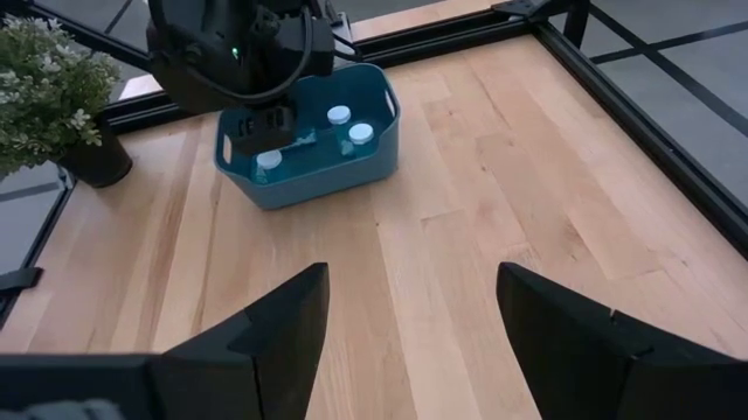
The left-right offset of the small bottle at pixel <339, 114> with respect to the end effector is 5.6 centimetres left.
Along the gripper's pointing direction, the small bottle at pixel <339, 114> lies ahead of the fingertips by 38.5 centimetres.
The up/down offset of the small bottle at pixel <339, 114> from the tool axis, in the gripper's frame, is 0.4 centimetres up.
